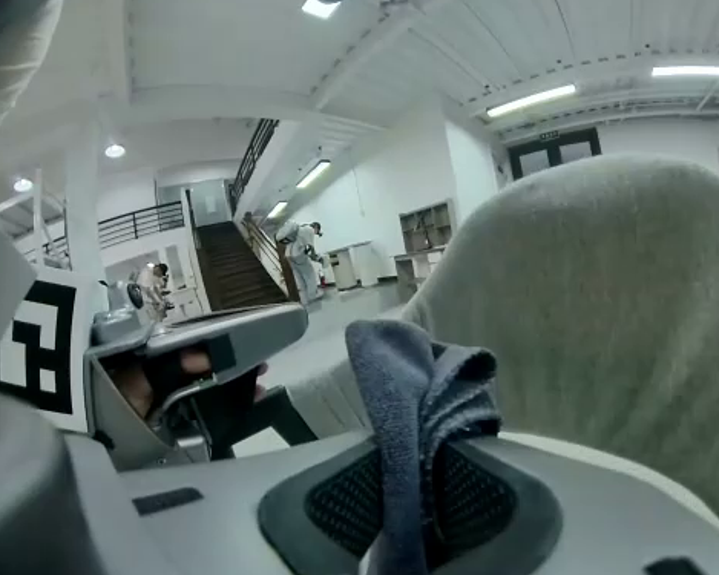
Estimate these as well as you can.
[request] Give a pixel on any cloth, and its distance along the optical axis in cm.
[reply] (x=413, y=388), 9 cm
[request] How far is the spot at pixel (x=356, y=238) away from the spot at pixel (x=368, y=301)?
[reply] 155 cm.
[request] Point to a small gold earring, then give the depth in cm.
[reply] This photo doesn't show any small gold earring.
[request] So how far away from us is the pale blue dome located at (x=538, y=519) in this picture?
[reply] There isn't a pale blue dome in this view.
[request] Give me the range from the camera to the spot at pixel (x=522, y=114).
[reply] 264 cm.
